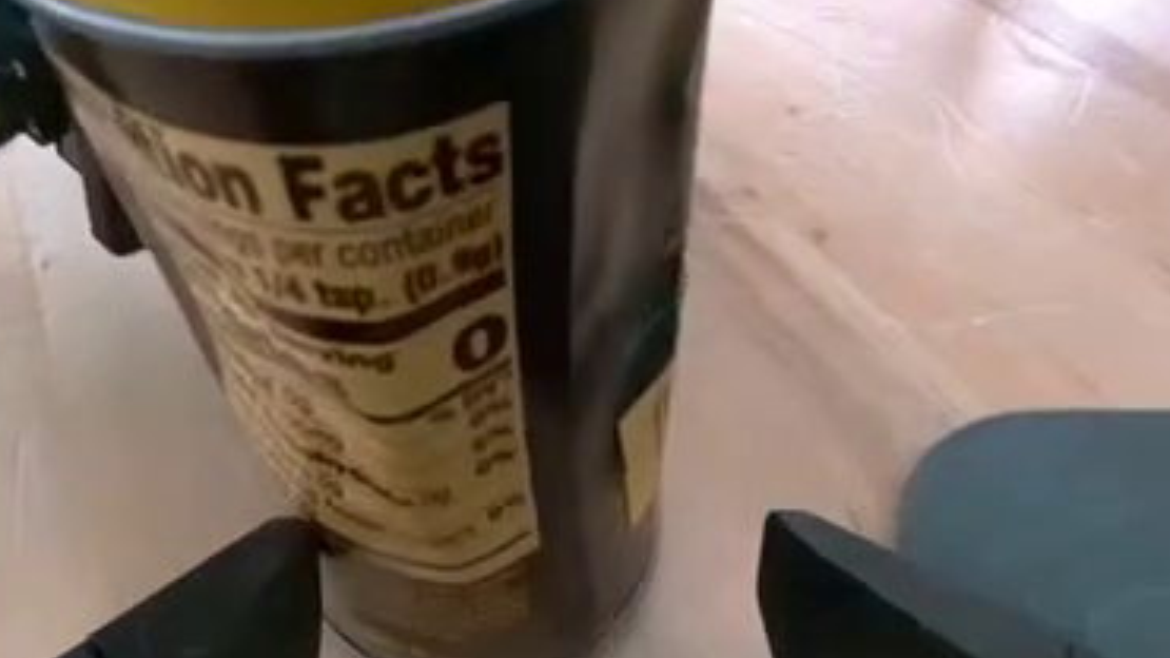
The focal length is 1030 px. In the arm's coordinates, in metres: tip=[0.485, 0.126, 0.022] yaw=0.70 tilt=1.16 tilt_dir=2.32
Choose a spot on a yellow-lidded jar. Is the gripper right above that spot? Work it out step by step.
Yellow-lidded jar: pixel (371, 238)
Where the gripper would land: (559, 568)
Gap right in the picture ≈ -0.011 m
Gap up in the picture ≈ -0.008 m, ignoring height (the point only appears above the landing spot because of the viewpoint)
Picture right, in the arm's axes = (cos(yaw), sin(yaw)) = (cos(0.70), sin(0.70)) = (0.765, 0.644)
Picture up, in the arm's axes = (-sin(yaw), cos(yaw)) = (-0.644, 0.765)
Move = gap right · picture right + gap up · picture up = -0.011 · (0.765, 0.644) + (-0.008) · (-0.644, 0.765) = (-0.003, -0.013) m
New position = tip + move = (0.485, 0.126) + (-0.003, -0.013) = (0.482, 0.113) m
Length of the move = √((-0.003)² + (-0.013)²) = 0.013 m
Lined up (within 0.02 m)? 0.013 < 0.02, so yes
